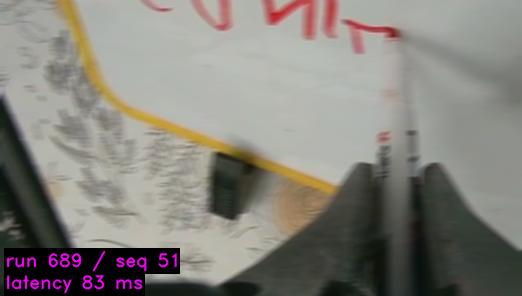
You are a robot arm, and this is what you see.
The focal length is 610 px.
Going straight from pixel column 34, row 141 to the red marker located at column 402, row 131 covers 24.9 centimeters.
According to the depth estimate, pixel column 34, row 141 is 34.9 centimeters from the camera.
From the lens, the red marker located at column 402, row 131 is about 14.9 centimeters away.
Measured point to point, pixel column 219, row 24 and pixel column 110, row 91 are 8.8 centimeters apart.
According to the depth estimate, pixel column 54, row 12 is 35.5 centimeters from the camera.
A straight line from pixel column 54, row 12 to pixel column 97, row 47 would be 9.7 centimeters long.
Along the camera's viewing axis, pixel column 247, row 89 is 24.1 centimeters out.
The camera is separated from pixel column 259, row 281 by 8.1 centimeters.
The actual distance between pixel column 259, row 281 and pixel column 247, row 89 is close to 16.5 centimeters.
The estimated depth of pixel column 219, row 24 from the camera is 22.4 centimeters.
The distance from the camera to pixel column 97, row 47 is 27.4 centimeters.
